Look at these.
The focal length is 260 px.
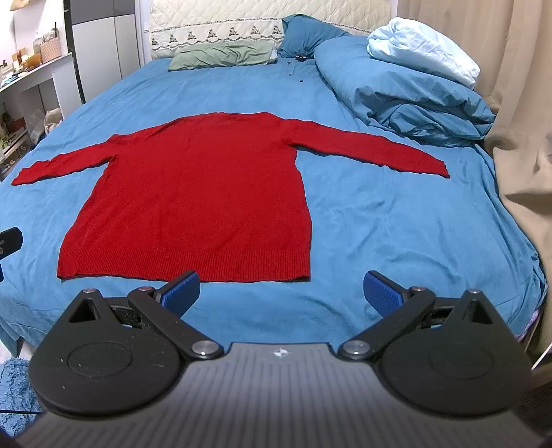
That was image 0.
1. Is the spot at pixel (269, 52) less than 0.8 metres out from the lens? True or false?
false
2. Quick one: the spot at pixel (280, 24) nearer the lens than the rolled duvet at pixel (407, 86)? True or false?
false
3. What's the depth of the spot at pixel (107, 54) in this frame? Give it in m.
approximately 1.182 metres
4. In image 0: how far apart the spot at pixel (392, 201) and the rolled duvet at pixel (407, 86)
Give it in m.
approximately 0.416 metres
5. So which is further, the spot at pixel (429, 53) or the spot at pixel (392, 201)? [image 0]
the spot at pixel (429, 53)
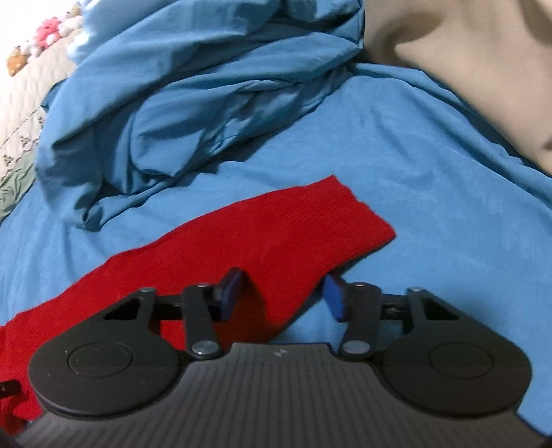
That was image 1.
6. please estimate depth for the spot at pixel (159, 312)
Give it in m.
approximately 0.081 metres
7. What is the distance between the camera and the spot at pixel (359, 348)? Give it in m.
approximately 0.058 metres
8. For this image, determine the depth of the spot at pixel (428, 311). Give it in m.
approximately 0.076 metres
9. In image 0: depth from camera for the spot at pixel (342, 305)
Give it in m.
approximately 0.286 metres
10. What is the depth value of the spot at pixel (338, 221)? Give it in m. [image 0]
approximately 0.389 metres
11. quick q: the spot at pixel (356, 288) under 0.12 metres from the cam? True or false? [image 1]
true
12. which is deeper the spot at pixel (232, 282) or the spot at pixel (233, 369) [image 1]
the spot at pixel (232, 282)
